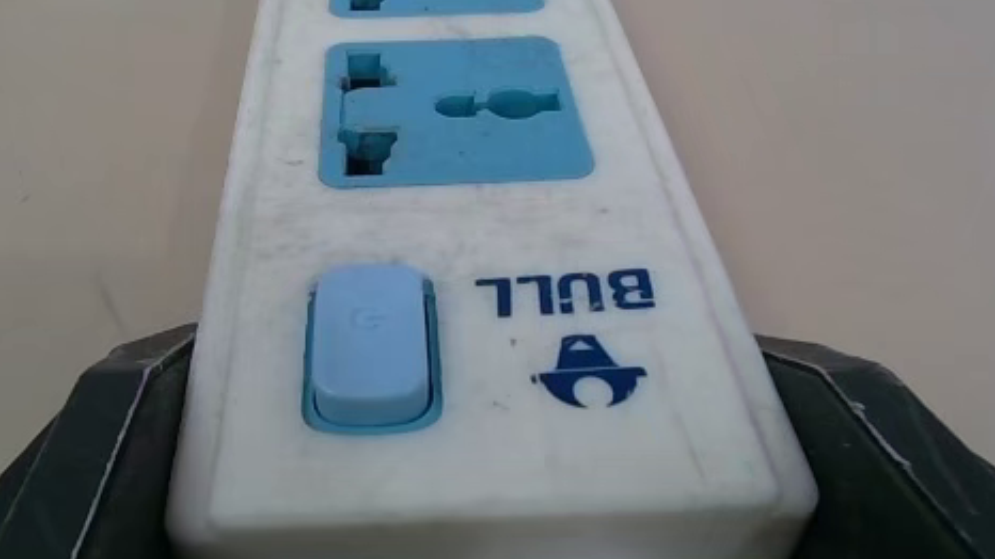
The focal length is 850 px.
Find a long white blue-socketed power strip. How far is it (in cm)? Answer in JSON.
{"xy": [462, 208], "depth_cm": 9.3}
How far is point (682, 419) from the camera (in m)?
0.073
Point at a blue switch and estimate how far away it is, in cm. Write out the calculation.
Location: (370, 346)
Edges: (306, 346), (436, 346)
Apparent size = 436 - 306 = 130 px
Actual size ≈ 1.2 cm
Depth = focal length · actual size / apparent size = 850 · 1.2 / 130 = 7.8 cm
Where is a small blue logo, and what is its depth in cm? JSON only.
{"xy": [596, 368], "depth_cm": 7.7}
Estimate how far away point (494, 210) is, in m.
0.092
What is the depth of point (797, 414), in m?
0.076
